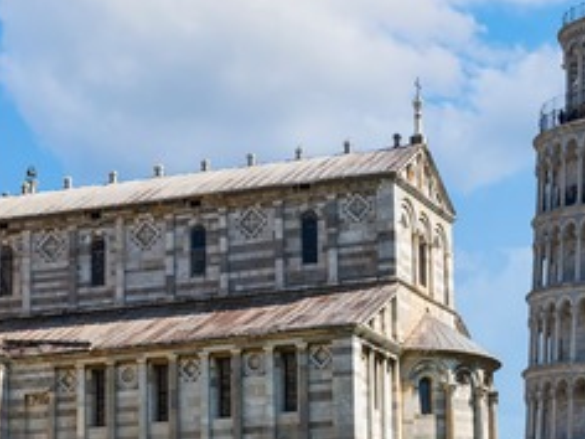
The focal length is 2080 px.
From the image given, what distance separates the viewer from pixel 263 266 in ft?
199

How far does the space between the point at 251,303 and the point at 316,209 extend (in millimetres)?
3347

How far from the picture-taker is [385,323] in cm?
5760

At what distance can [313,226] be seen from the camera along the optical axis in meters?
60.4

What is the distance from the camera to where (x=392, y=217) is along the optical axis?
59.2 metres

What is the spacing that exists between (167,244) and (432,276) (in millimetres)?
8015

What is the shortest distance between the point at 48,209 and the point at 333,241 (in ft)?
31.5

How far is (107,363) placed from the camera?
5775 centimetres

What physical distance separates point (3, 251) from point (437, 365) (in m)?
14.4

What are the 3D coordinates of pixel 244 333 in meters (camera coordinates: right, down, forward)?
(-1.31, 3.09, 56.24)

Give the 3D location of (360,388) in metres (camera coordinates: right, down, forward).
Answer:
(1.81, 4.47, 55.11)

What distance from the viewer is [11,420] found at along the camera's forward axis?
58.7 metres

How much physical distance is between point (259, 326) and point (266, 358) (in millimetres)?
1140

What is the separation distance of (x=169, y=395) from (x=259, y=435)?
3.01 metres

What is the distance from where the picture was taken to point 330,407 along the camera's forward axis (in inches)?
2162

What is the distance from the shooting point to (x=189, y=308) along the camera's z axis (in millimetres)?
60495

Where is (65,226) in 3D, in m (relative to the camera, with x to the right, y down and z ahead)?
(-6.93, 0.22, 63.23)

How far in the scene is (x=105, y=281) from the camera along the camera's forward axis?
2451 inches
